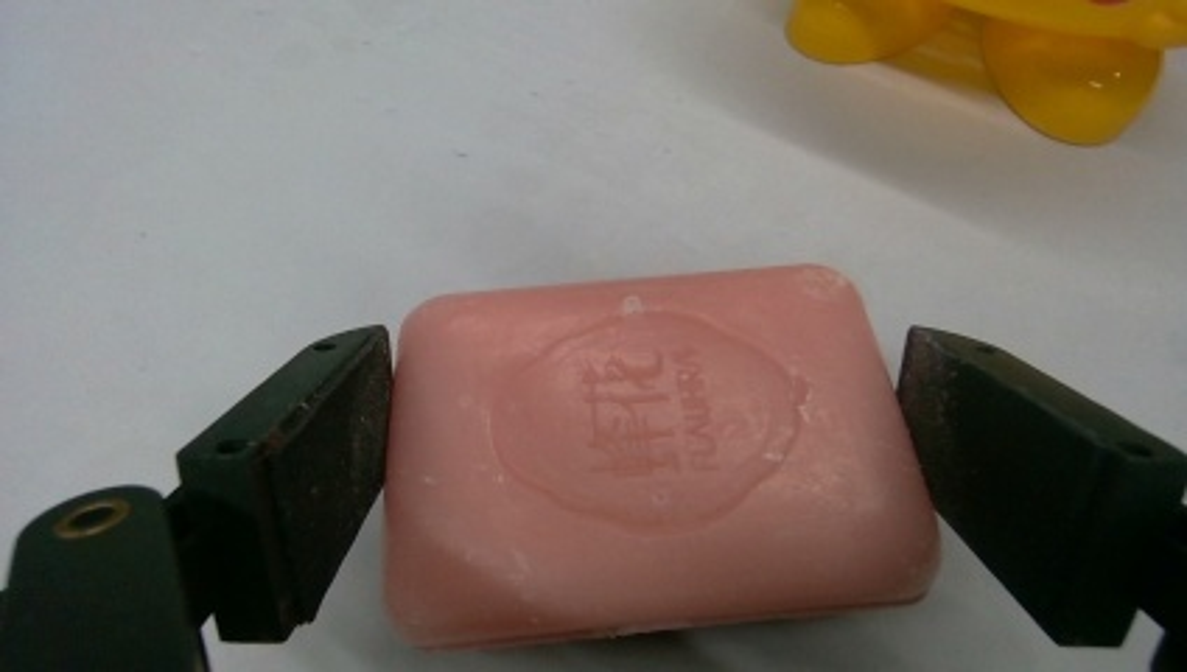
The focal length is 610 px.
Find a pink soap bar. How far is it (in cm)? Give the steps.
Location: (656, 480)
Opposite edges: (388, 478), (906, 431)
Size in pixels = sqrt((906 - 388)^2 + (478 - 431)^2) = 520 px
Physical size: about 6.7 cm
Distance from the camera = focal length * physical size / size in pixels = 610 * 6.7 / 520 = 7.9 cm
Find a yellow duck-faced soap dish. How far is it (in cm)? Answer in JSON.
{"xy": [1070, 49], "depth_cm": 14.0}
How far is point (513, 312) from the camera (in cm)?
8.4
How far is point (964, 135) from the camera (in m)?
0.150
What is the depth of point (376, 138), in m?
0.153
